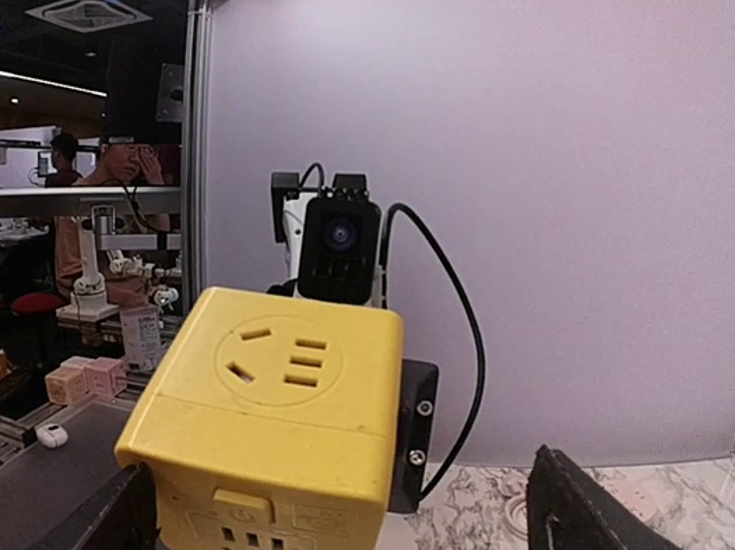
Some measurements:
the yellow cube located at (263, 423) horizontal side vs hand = left
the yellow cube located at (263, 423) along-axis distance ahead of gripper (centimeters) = 0.9
